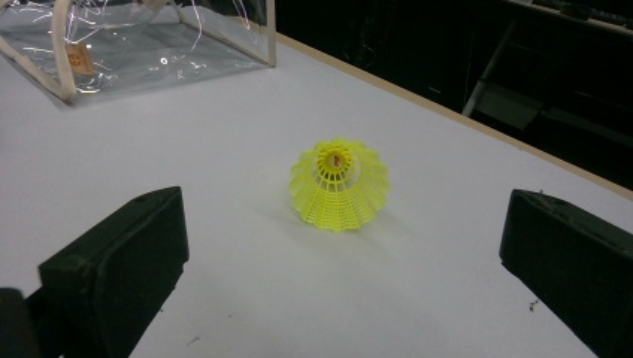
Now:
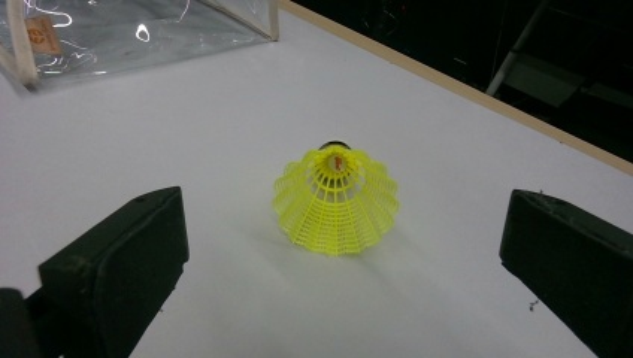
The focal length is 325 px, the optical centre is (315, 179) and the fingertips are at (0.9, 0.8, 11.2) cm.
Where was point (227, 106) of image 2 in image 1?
[237, 119]
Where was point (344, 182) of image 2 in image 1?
[342, 176]
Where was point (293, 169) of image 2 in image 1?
[304, 159]
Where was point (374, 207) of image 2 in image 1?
[368, 191]
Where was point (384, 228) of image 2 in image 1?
[378, 206]
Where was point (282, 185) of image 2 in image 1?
[296, 172]
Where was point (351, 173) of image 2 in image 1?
[348, 168]
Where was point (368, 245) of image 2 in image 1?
[365, 221]
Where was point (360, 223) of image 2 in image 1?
[358, 205]
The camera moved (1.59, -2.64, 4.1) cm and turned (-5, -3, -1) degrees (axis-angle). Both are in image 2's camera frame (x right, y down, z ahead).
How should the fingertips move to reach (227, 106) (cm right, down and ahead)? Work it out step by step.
Match in image 1: (237, 119)
Lens distortion: small
Corrected for the turn = (237, 119) rotated by (5, 3, 1) degrees = (255, 89)
Disparity in x = 255 - 227 = 28 px
Pixels from centre = 255 - 315 = -60 px
Depth = (focal length * move right - pixels from centre * move ahead) / disparity = (325 * 1.59 - (-60) * 4.1) / 28 = (516.75 - (-246)) / 28 = 762.75 / 28 = 27.2 cm
Right of the camera = (x - centre x) * depth / focal length = (227 - 315) * 27.2 / 325 = -7.4 cm
Down from the camera = (y - centre y) * depth / focal length = (106 - 179) * 27.2 / 325 = -6.1 cm
From the fingertips = (right, down, depth) - fingertips = (-7.4, -6.1, 27.2) - (0.9, 0.8, 11.2) = (-8.3, -6.9, 16.0) cm
Would closing now pinch that exact spot? no
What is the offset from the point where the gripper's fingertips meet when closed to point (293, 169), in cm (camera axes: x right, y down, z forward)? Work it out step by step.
Match in image 1: (304, 159)
Lens distortion: small
Corrected for the turn = (304, 159) rotated by (5, 3, 1) degrees = (322, 130)
Disparity in y = 130 - 169 = -39 px
Pixels from centre = 130 - 179 = -49 px
Depth = (focal length * move down - pixels from centre * move ahead) / disparity = (325 * (-2.64) - (-49) * 4.1) / (-39) = (-858 - (-200.9)) / (-39) = -657.1 / (-39) = 16.8 cm
Right of the camera = (x - centre x) * depth / focal length = (293 - 315) * 16.8 / 325 = -1.1 cm
Down from the camera = (y - centre y) * depth / focal length = (169 - 179) * 16.8 / 325 = -0.5 cm
From the fingertips = (right, down, depth) - fingertips = (-1.1, -0.5, 16.8) - (0.9, 0.8, 11.2) = (-2.0, -1.3, 5.6) cm
Would closing now pinch that exact spot? no
